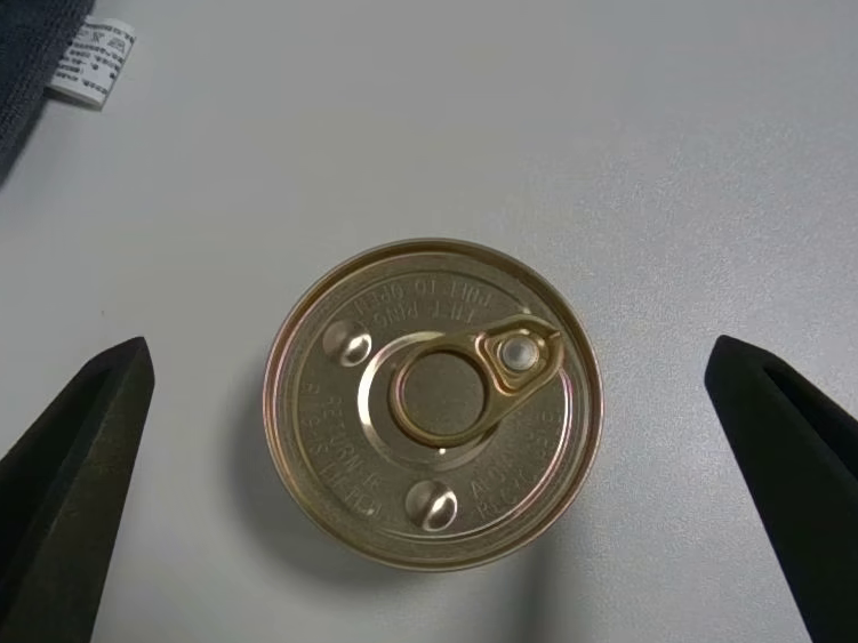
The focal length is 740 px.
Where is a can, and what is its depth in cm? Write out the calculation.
Location: (431, 393)
Edge pixels: (314, 285), (551, 522)
Apparent size = sqrt((551 - 314)^2 + (522 - 285)^2) = 335 px
Real size ≈ 6.8 cm
Depth = focal length * real size / apparent size = 740 * 6.8 / 335 = 15.0 cm
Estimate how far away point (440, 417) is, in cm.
14.9
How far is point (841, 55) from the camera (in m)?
0.212
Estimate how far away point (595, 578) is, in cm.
18.6
